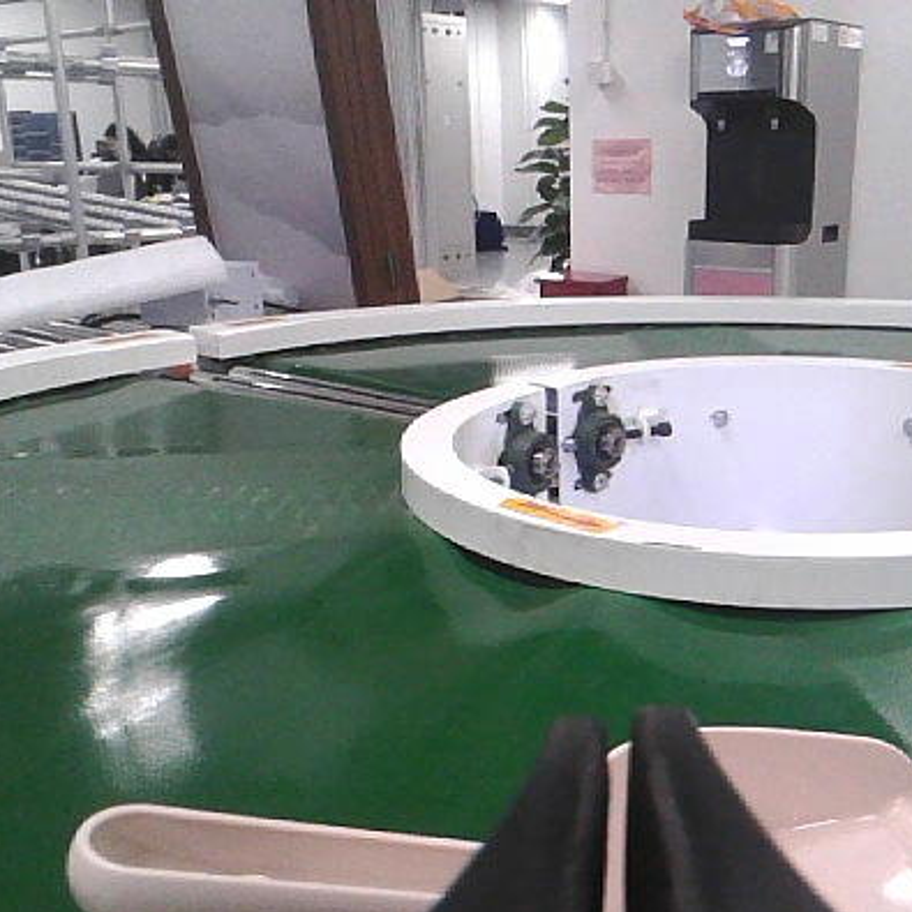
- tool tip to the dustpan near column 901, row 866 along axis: 23 cm
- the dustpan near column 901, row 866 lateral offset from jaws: 11 cm to the right
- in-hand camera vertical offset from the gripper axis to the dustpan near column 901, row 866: 20 cm down
